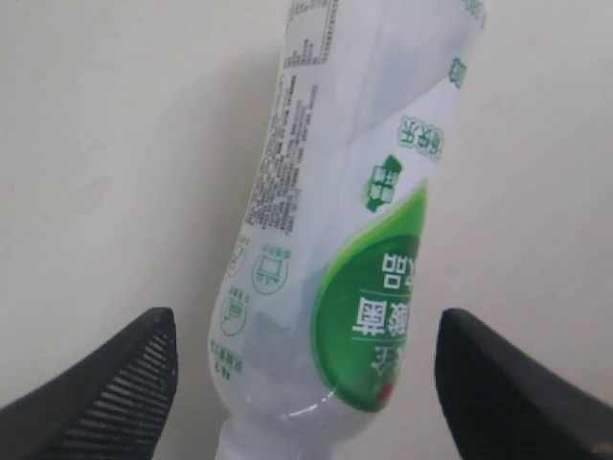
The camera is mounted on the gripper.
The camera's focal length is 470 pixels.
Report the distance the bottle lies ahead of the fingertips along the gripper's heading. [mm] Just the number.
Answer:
17
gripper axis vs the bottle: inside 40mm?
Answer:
yes
